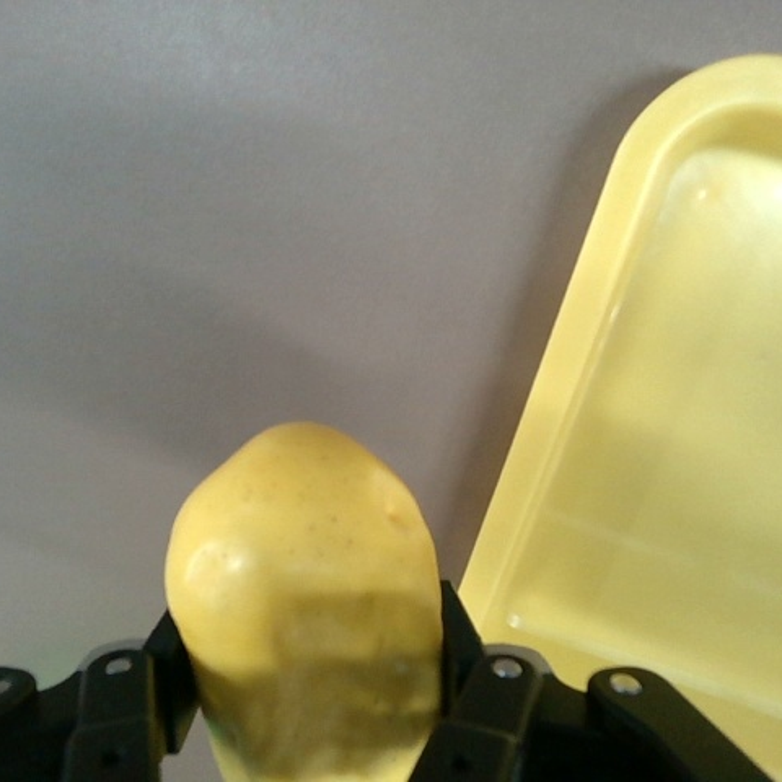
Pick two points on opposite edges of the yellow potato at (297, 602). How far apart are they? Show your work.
Real span ≈ 5.3 cm
Endpoints: (168, 602), (439, 602)
Span in pixels = 439 - 168 = 271 px
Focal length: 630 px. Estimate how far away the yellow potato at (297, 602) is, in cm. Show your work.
Depth = focal length * real span / span in pixels = 630 * 5.3 / 271 = 12.3 cm
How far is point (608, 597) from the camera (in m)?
0.277
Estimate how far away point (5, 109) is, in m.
0.267
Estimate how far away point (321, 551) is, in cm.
11.4
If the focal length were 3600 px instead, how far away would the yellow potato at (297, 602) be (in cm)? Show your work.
Depth = focal length * real span / span in pixels = 3600 * 5.3 / 271 = 70.4 cm
